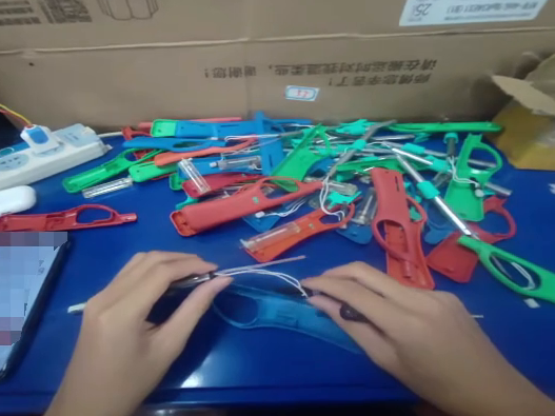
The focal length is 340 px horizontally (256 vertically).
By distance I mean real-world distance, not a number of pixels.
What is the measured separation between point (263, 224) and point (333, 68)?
26.7 centimetres

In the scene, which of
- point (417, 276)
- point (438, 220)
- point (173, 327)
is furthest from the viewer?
point (438, 220)

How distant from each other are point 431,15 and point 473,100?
7.12 inches

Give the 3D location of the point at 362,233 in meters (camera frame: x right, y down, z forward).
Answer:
(0.082, 0.031, 0.357)

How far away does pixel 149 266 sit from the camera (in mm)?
232

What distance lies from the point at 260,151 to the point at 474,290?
0.884 ft

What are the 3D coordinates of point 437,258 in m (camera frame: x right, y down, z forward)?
(0.143, 0.057, 0.339)

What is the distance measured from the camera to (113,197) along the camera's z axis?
0.382 m

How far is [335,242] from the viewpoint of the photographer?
35.2cm

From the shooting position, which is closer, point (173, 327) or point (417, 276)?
point (173, 327)

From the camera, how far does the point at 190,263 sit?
9.71 inches

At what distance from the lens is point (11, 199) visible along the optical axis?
0.360 meters

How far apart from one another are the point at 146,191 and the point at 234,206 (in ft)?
0.417

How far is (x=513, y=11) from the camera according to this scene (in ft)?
1.140

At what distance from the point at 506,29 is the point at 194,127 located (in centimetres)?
39.1

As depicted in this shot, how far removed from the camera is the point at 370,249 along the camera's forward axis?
1.149ft

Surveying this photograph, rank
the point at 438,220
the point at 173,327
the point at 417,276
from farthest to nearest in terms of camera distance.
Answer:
the point at 438,220
the point at 417,276
the point at 173,327

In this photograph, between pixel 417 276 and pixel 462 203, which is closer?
pixel 417 276

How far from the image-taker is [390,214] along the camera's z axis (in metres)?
0.352

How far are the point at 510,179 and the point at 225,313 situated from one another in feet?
1.272

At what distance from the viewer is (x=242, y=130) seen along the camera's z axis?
423 millimetres

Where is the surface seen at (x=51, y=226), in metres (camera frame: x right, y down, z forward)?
(-0.245, 0.027, 0.351)
